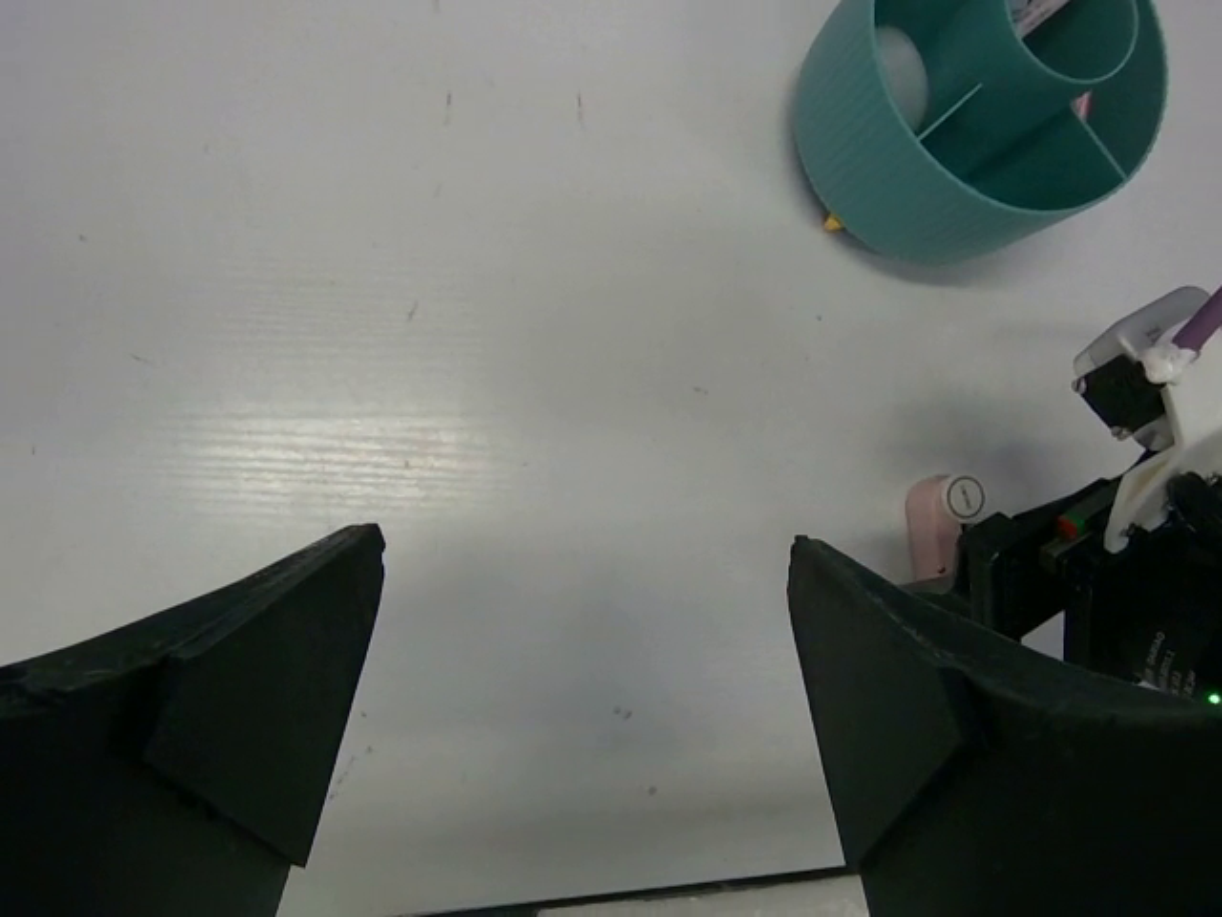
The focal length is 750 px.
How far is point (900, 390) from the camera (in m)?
0.40
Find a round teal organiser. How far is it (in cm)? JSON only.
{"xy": [999, 161], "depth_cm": 35.9}
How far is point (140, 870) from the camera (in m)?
0.08
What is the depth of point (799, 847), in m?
0.37
